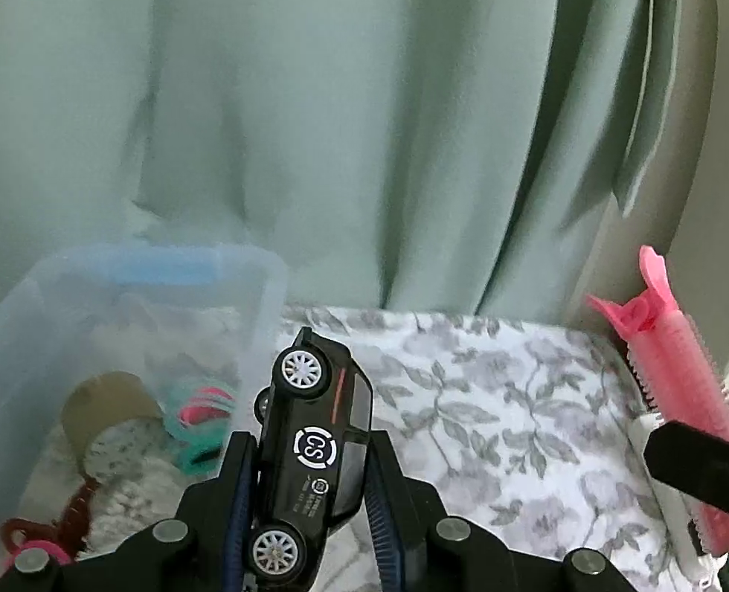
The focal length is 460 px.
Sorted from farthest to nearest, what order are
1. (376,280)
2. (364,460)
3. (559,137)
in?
(376,280) > (559,137) > (364,460)

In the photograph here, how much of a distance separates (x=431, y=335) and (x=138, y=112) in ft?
1.306

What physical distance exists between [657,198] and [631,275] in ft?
0.359

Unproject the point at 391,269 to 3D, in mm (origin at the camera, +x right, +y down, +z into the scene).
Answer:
(30, -29, 501)

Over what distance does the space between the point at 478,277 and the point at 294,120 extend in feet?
0.837

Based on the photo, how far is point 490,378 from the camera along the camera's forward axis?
1.545 ft

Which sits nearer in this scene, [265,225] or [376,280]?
[265,225]

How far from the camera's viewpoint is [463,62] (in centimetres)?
33.5

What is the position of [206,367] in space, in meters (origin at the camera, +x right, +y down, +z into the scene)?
(-0.161, 0.073, 0.443)

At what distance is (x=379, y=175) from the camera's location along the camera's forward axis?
454mm

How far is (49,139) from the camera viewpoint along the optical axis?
12.58 inches

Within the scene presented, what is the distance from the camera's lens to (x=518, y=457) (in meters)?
0.387

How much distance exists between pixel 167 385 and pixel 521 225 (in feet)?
1.301

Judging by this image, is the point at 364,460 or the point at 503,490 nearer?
the point at 364,460

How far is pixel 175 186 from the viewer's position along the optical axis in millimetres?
440

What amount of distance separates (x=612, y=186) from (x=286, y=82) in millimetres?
344

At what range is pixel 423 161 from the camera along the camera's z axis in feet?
1.350

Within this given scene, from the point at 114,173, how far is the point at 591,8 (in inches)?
18.95

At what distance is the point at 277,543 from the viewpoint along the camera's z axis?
0.278 ft

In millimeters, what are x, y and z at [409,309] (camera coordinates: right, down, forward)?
(52, 15, 521)

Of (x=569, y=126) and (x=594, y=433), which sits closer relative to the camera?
(x=569, y=126)

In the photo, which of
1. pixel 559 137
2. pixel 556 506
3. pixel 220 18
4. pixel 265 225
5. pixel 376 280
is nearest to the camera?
pixel 220 18

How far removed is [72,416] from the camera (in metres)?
0.293
